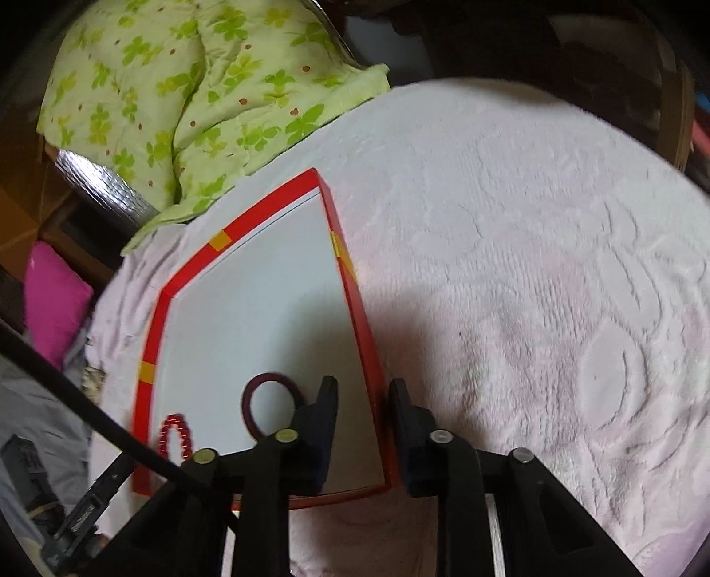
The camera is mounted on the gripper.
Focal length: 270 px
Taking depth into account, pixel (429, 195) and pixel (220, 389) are 0.227 m apart.
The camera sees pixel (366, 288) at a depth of 0.183 m.
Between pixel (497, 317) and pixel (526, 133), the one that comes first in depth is pixel (497, 317).
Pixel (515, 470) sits 0.060 m from the camera.
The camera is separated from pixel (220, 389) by 0.191 m.
